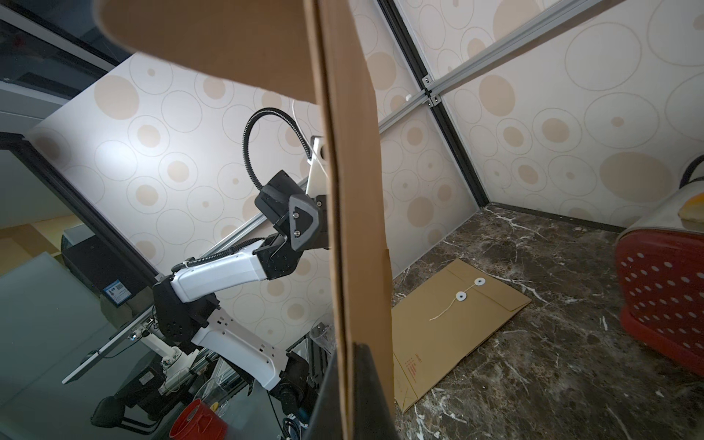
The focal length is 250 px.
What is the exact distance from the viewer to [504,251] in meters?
0.650

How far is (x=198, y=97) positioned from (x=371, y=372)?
33.16 inches

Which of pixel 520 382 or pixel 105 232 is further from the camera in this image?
pixel 105 232

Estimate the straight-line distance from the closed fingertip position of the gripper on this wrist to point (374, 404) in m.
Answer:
0.030

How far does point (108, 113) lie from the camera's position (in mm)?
659

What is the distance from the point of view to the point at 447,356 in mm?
513

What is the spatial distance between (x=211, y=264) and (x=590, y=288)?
69.7 cm

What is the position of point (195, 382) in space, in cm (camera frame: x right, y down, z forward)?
(-82.3, 81.3, 130.2)

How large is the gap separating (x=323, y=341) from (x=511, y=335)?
18.95 inches

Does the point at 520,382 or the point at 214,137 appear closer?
the point at 520,382

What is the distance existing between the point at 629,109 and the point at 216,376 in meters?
1.413

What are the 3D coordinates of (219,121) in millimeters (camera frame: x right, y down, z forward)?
(-384, -266, 719)

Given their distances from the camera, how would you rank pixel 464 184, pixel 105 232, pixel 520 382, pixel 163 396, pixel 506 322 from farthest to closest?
pixel 163 396 → pixel 464 184 → pixel 105 232 → pixel 506 322 → pixel 520 382

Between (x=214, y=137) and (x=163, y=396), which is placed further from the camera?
(x=163, y=396)

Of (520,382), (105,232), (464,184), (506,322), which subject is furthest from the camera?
(464,184)

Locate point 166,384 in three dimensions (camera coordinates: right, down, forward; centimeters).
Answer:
(-92.0, 77.2, 122.3)

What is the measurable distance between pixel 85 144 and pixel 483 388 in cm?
108.1

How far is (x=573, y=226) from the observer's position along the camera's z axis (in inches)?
22.94

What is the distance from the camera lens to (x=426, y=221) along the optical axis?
91.1cm

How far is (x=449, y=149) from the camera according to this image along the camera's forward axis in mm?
876

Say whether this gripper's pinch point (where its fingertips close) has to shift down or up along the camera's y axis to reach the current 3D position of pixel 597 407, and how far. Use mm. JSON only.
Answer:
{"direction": "down", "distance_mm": 188}

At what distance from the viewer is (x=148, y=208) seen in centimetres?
72.3

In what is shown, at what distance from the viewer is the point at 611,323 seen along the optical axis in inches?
15.53

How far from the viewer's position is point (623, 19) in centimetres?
35.8

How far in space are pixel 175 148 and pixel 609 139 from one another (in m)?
1.029

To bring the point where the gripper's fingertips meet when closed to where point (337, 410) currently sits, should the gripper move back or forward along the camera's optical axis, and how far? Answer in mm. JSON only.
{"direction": "back", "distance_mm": 31}

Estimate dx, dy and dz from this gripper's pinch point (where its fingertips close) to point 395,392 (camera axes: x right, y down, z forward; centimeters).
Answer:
(9.3, 29.0, 42.2)
